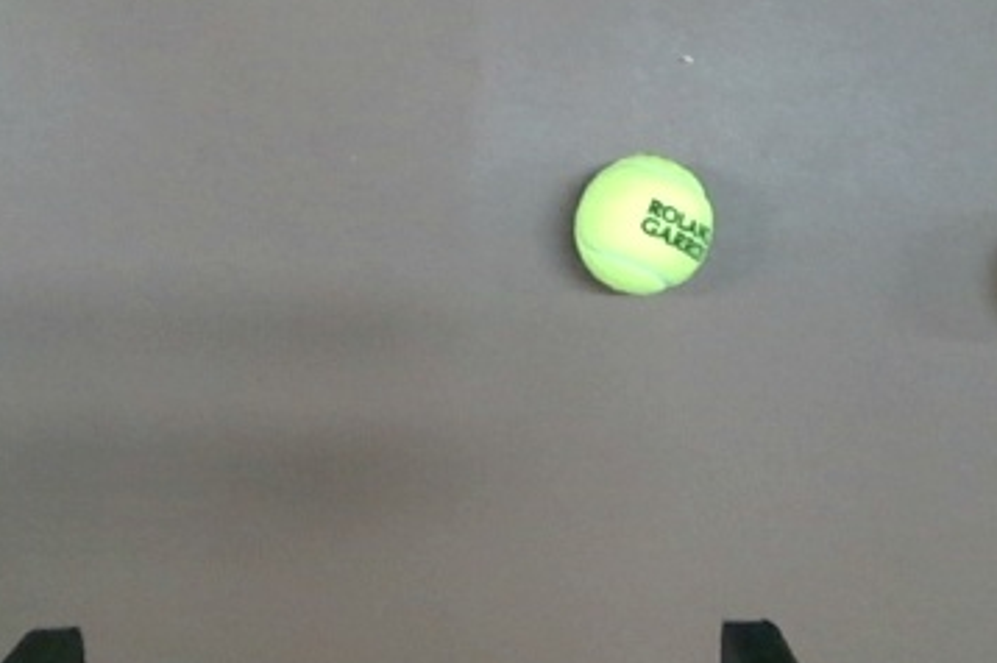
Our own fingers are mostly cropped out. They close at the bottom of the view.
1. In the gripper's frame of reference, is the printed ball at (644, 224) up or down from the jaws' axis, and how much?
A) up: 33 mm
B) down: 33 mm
A)
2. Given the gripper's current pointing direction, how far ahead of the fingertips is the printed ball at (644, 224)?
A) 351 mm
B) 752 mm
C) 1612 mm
A)
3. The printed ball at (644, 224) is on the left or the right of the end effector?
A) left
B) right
B)
